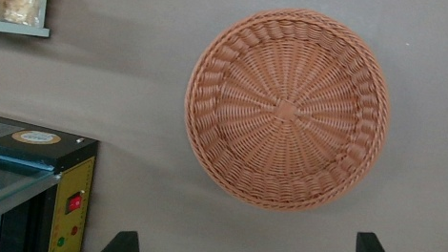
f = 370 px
aim check on the reddish-brown wicker basket at (287,107), tolerance 2 inches

yes

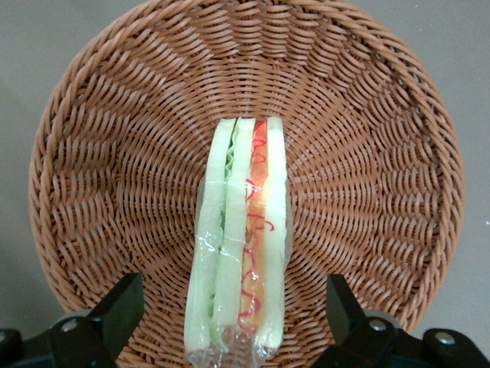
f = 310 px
aim check on the basket at (205,52), tolerance 2 inches

no

